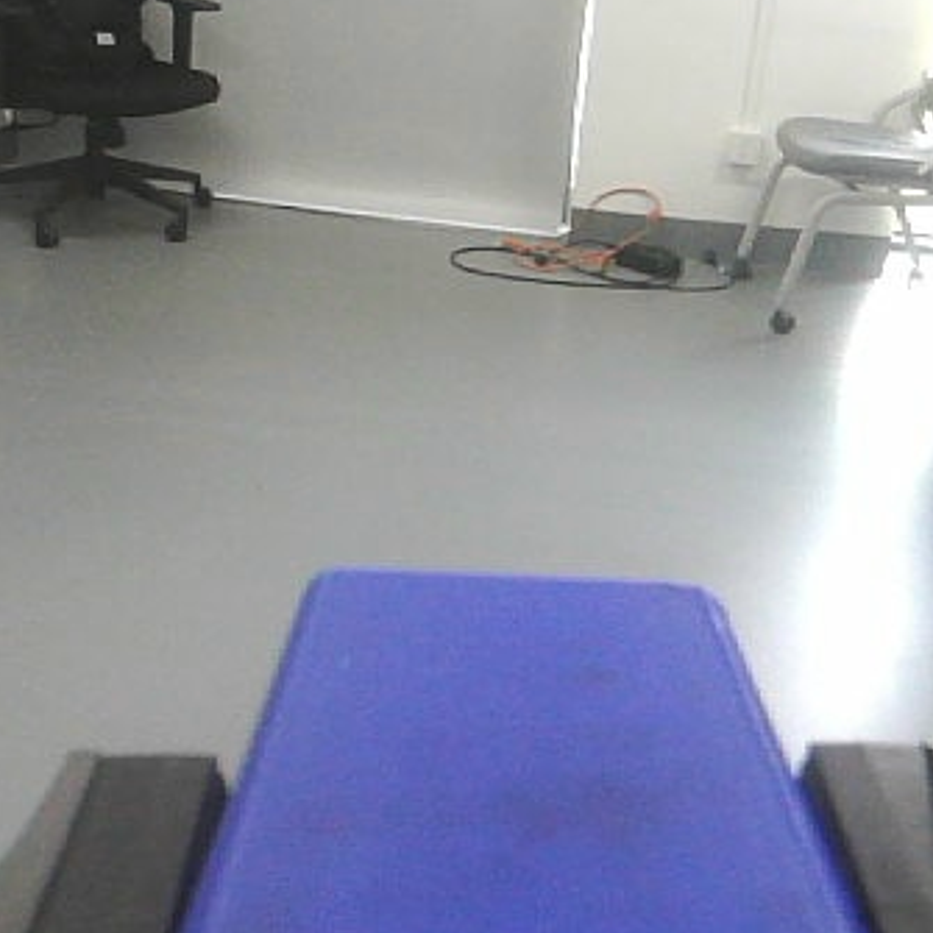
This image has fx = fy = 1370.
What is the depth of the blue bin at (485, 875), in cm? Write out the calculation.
True span ≈ 4.0 cm
Edge pixels: (204, 875), (842, 875)
Span in pixels = 842 − 204 = 638 px
Distance = focal length × true span / span in pixels = 1370 × 4.0 / 638 = 8.6 cm
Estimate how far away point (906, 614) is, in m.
2.142
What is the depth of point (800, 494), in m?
2.508
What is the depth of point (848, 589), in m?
2.203
